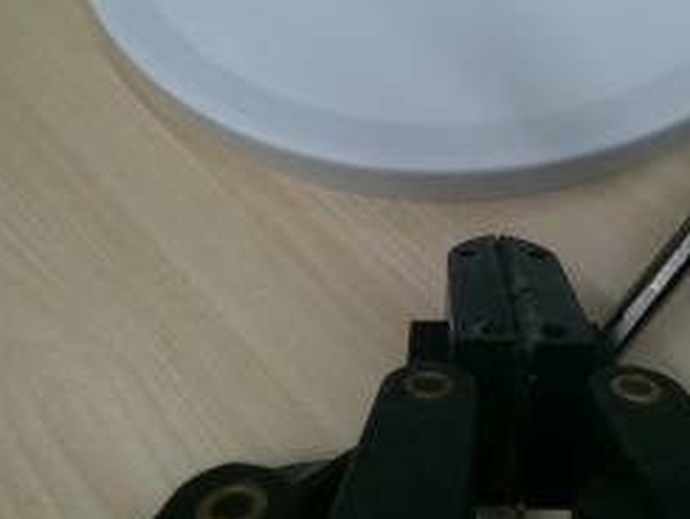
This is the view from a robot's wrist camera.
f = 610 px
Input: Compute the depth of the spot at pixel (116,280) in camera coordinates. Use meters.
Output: about 0.144 m
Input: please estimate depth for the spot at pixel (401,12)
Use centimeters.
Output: about 14.0 cm
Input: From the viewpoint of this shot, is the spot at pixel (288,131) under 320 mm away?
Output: yes
